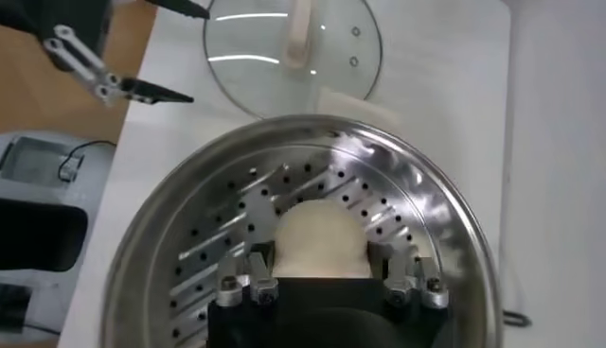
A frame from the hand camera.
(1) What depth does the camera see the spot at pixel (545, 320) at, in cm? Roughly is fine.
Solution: About 48 centimeters
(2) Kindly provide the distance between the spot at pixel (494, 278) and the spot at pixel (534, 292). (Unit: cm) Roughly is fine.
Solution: About 34 centimeters
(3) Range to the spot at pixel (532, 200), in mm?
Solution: About 499 millimeters
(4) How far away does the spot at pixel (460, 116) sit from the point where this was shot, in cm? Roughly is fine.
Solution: About 51 centimeters
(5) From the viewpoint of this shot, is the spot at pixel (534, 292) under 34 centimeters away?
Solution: No
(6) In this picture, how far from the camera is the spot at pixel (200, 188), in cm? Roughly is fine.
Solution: About 28 centimeters
